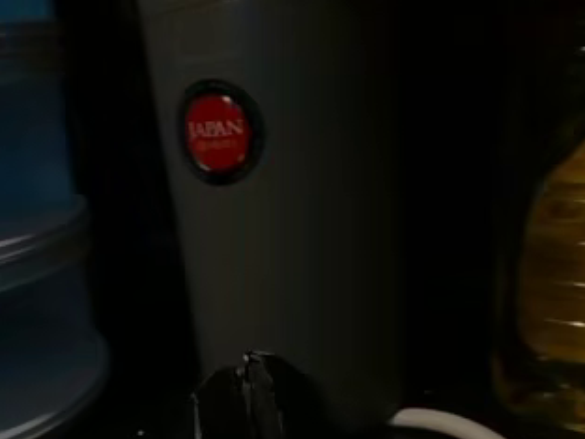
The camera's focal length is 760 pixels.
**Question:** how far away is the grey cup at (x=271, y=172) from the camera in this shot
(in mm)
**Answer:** It's about 343 millimetres away.

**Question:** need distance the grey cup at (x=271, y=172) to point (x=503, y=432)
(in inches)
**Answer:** They're about 7.2 inches apart.

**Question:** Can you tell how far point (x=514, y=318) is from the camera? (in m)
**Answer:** Around 0.409 metres.

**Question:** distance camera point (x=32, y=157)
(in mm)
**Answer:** Depth: 469 millimetres.

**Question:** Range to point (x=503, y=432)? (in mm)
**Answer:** 398 millimetres.

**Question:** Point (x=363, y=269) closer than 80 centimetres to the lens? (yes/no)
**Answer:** yes

